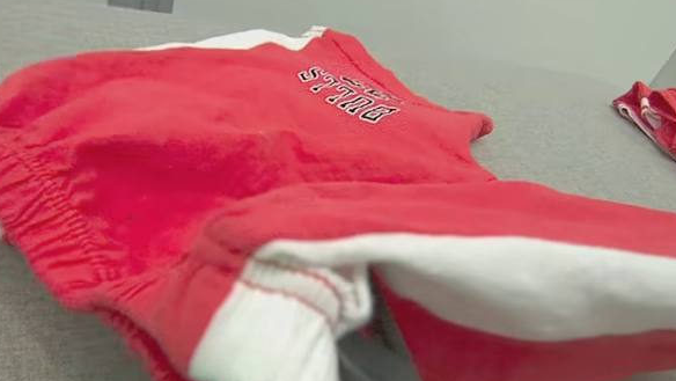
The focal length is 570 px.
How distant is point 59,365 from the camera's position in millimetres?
163

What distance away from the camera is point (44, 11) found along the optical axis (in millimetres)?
343

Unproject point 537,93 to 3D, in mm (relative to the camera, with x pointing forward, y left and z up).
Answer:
(527, -178, 86)

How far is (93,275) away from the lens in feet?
0.527

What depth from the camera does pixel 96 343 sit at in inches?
6.80

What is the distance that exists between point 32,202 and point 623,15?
1.083 meters

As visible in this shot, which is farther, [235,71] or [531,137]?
[531,137]

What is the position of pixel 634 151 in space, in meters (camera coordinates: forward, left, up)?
(0.489, -0.247, 0.032)

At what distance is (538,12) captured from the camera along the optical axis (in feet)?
3.101

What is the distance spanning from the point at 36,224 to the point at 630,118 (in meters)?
0.531

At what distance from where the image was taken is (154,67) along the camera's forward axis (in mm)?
273

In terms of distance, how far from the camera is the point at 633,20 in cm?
104.6

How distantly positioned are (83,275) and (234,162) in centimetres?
7.0

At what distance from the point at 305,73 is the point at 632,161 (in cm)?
28.5

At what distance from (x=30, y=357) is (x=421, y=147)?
0.222 metres

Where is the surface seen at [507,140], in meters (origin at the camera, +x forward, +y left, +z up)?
(0.407, -0.118, 0.034)

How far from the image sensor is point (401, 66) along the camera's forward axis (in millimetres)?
451

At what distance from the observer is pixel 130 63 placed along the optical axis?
26.2 cm

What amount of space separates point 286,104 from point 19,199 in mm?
150
